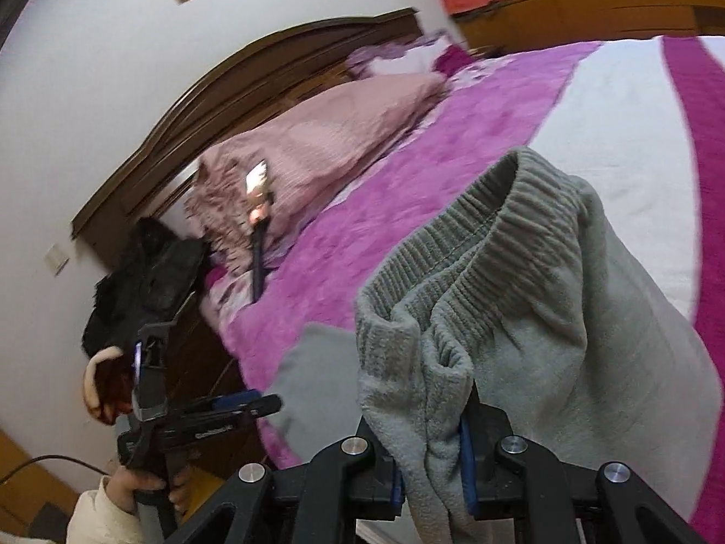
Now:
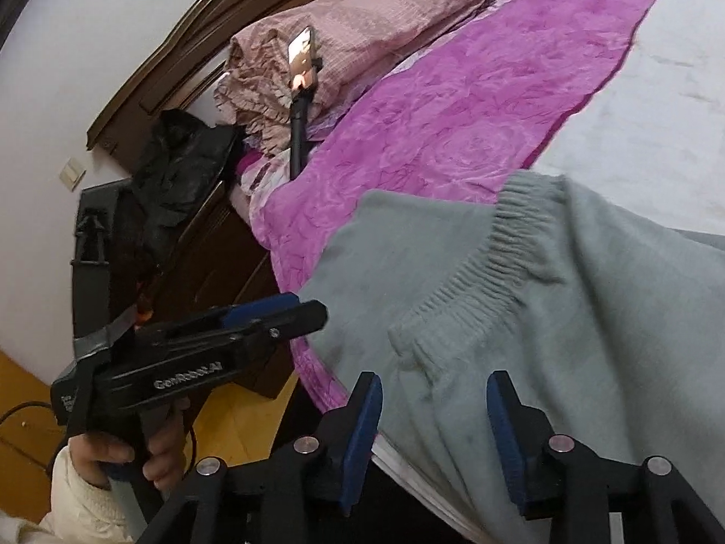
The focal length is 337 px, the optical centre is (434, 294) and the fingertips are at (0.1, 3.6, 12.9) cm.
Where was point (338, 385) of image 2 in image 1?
[288, 447]
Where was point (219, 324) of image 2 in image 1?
[212, 407]
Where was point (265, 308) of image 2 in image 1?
[243, 402]
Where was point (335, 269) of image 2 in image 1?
[288, 378]
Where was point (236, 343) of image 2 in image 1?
[239, 415]
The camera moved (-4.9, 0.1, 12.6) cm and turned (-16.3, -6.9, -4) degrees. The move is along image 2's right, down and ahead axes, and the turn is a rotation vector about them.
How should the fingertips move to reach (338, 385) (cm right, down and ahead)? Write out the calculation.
Same point in image 1: (288, 447)
Lens distortion: too large to triangulate
Estimated depth ~ 22.5 cm
Right of the camera ~ -6.8 cm
Down from the camera ~ 6.5 cm
Offset = (right, down, depth) - fingertips = (-6.8, 6.5, 22.5) - (0.1, 3.6, 12.9) = (-6.9, 2.9, 9.6) cm
Between the fingers? no
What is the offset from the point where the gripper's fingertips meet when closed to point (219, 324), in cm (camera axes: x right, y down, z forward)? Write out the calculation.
Same point in image 1: (212, 407)
Lens distortion: too large to triangulate
Estimated depth ~ 19.5 cm
Right of the camera ~ -14.6 cm
Down from the camera ~ 2.1 cm
Offset = (right, down, depth) - fingertips = (-14.6, 2.1, 19.5) - (0.1, 3.6, 12.9) = (-14.7, -1.5, 6.6) cm
Between the fingers? no
